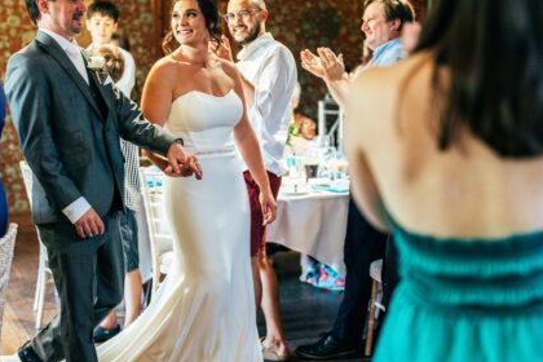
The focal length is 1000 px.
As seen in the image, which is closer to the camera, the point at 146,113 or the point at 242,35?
the point at 146,113

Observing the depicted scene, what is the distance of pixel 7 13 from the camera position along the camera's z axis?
377 inches

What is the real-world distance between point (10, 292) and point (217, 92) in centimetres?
296

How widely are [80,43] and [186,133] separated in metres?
5.78

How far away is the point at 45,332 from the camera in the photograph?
12.3 ft

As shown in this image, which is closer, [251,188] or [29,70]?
[29,70]

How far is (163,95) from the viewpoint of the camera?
4.10 metres

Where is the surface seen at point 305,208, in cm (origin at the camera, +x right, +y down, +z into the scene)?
(18, 15, 522)

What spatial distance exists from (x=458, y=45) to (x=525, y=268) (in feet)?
1.20

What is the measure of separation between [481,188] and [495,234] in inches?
3.1

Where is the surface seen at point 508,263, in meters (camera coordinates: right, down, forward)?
(0.36, 0.12, 1.53)

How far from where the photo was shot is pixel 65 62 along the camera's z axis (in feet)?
11.2

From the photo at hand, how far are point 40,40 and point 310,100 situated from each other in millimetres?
7552

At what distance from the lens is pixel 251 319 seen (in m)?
4.26

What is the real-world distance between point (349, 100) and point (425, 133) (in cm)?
16

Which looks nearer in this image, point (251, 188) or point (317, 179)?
point (251, 188)

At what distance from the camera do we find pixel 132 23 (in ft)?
33.3

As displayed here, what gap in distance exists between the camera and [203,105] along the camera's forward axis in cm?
411

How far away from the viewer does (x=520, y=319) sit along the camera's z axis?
156cm

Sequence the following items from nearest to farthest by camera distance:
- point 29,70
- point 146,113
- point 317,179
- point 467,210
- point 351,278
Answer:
point 467,210 < point 29,70 < point 146,113 < point 351,278 < point 317,179

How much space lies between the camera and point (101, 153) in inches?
137

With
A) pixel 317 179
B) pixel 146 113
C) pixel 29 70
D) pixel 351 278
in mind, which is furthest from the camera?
pixel 317 179

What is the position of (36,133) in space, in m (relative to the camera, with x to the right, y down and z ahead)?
(-0.79, -0.16, 3.33)
